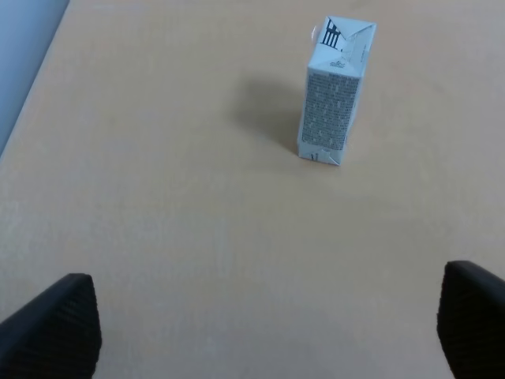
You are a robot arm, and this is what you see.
the carton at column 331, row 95 L/R of the gripper ... right
fingertips to the carton along approach axis ... 26.8 centimetres
